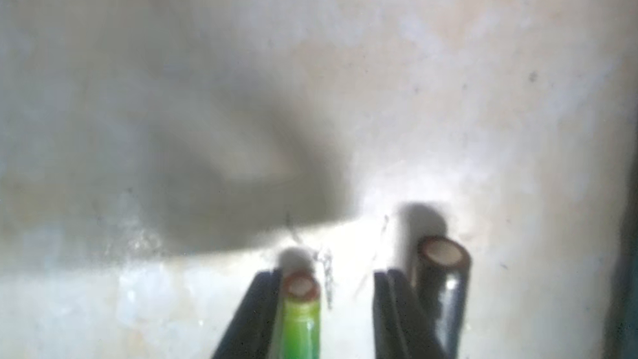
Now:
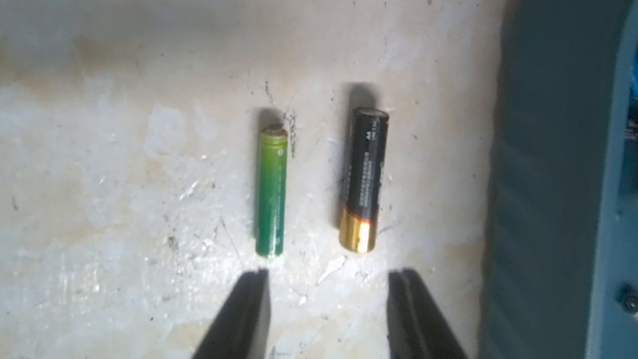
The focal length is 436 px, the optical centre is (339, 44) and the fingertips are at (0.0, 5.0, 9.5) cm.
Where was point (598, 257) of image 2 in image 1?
out of view
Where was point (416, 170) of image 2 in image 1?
[505, 309]
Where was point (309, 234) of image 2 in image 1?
out of view
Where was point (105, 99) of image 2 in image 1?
[54, 258]
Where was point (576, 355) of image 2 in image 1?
out of view
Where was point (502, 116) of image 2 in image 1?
[635, 234]
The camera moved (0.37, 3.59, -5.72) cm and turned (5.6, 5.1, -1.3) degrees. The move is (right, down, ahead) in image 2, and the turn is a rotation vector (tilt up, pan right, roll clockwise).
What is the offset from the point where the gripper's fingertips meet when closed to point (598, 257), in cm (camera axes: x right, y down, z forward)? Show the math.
Match in image 1: out of view, so can't triangulate
Depth by eye: about 12.3 cm
Right of the camera: about 7.4 cm
Down from the camera: about 5.6 cm
Offset = (right, down, depth) - fingertips = (7.4, 5.6, 12.3) - (0.0, 5.0, 9.5) = (7.4, 0.6, 2.8) cm
If I closed now, would that point be between the fingertips? no
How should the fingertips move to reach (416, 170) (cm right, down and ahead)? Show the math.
Match in image 1: (505, 309)
Lens distortion: small
With the camera's turn undone = (505, 309) rotated by (-5.6, -5.1, 1.3) degrees = (465, 366)
Shift in y = 366 - 170 = 196 px
Pixels from centre = 366 - 44 = 322 px
Depth = (focal length * move down - pixels from centre * move ahead) / shift = (436 * 3.59 - 322 * (-5.72)) / 196 = (1565.24 - (-1841.84)) / 196 = 3407.08 / 196 = 17.4 cm
Right of the camera: about 3.1 cm
Down from the camera: about 4.7 cm
Offset = (right, down, depth) - fingertips = (3.1, 4.7, 17.4) - (0.0, 5.0, 9.5) = (3.1, -0.3, 7.9) cm
If I closed now, would that point be between the fingertips? no
